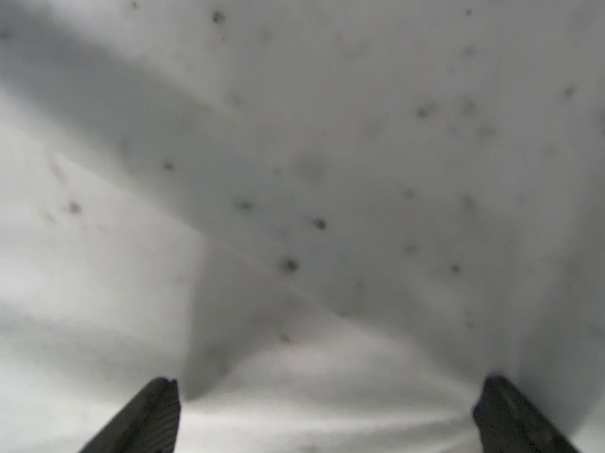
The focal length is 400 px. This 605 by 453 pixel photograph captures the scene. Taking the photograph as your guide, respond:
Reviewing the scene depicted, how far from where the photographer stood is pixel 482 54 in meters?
0.07

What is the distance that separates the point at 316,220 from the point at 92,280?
6.1 centimetres

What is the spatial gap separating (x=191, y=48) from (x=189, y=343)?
0.233 ft

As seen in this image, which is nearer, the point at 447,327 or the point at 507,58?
the point at 507,58

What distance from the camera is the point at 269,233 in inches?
3.80

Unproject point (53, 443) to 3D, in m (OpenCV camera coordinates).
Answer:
(-0.074, 0.059, 0.134)

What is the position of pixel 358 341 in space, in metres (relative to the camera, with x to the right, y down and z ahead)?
(0.014, 0.026, 0.103)

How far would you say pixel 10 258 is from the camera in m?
0.11

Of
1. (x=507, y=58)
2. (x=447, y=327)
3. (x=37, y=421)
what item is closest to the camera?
(x=507, y=58)

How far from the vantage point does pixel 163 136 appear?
0.09 meters

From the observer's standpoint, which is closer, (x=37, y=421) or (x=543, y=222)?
(x=543, y=222)

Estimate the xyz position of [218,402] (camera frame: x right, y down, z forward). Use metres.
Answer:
(-0.023, 0.044, 0.118)

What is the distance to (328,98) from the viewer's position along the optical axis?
0.267 feet

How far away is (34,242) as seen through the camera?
0.354ft

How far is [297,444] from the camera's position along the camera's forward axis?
0.389ft

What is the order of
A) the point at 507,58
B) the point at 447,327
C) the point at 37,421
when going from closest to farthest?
the point at 507,58
the point at 447,327
the point at 37,421

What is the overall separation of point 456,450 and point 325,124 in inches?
3.39

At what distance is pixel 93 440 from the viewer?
8.1 centimetres

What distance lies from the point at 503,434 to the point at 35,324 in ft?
0.39

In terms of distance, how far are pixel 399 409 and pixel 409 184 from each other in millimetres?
57

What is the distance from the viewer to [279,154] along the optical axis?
0.290 ft

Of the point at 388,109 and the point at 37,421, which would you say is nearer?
the point at 388,109

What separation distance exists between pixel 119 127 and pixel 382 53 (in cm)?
6.1
